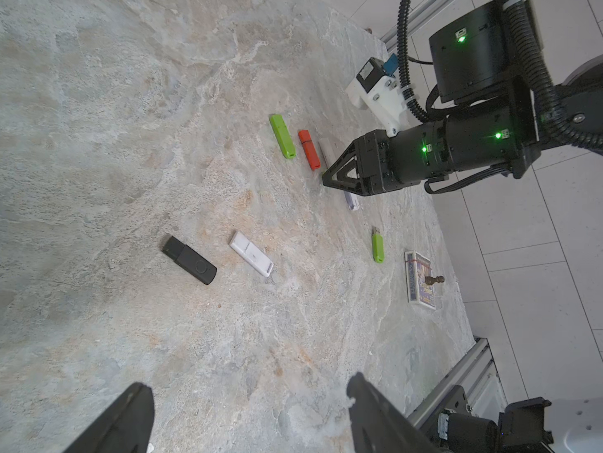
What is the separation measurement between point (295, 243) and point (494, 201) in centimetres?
56.7

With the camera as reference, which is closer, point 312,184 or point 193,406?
point 193,406

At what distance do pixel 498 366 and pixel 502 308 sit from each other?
13.0cm

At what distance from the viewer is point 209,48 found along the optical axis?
12.46 inches

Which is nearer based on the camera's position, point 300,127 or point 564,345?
point 300,127

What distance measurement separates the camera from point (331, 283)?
376 millimetres

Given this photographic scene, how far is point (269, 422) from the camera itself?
0.854ft

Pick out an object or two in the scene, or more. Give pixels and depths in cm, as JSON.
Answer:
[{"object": "capped green drive", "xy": [282, 136], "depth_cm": 36.4}, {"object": "black drive", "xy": [189, 260], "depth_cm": 23.2}, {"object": "red drive", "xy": [308, 149], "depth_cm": 40.2}]

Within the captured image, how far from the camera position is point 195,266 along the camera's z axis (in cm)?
23.5

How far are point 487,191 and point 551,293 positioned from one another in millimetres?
226

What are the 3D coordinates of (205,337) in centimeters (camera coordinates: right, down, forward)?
(-8.6, 9.3, 23.3)

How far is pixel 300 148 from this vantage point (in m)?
0.396

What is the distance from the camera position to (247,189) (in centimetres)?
30.9

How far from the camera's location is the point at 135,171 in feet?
0.726

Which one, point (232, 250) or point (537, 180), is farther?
point (537, 180)

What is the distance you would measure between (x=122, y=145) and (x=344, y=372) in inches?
13.42

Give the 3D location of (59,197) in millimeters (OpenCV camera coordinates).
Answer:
(-177, -20, 176)

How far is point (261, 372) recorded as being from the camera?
0.267 m
